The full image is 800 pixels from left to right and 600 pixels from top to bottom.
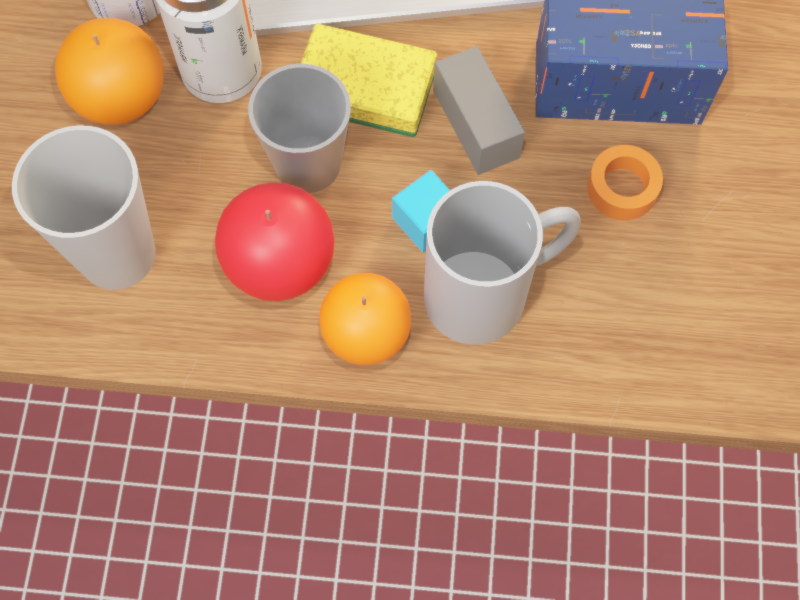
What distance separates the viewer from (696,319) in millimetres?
788

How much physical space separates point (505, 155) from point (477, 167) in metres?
0.022

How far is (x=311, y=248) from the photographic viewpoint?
740 millimetres

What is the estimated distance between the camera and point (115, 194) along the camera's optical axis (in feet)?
2.550

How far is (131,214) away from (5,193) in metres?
0.167

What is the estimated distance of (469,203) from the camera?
2.387 ft

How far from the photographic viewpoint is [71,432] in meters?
1.617

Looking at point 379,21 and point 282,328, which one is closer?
point 282,328

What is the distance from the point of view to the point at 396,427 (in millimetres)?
1620

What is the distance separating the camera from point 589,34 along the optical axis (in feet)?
2.568

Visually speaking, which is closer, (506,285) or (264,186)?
(506,285)

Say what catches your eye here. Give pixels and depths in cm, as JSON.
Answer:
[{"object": "block", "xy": [418, 206], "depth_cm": 78.0}]

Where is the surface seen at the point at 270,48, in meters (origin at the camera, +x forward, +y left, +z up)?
(0.866, 0.098, 0.190)

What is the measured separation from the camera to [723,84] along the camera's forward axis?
0.855 m

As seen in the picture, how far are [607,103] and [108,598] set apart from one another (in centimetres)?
104.4

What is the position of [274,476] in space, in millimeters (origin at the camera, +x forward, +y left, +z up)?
(1594, 174, -245)

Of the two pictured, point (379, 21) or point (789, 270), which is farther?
point (379, 21)

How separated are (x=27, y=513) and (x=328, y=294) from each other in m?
0.994
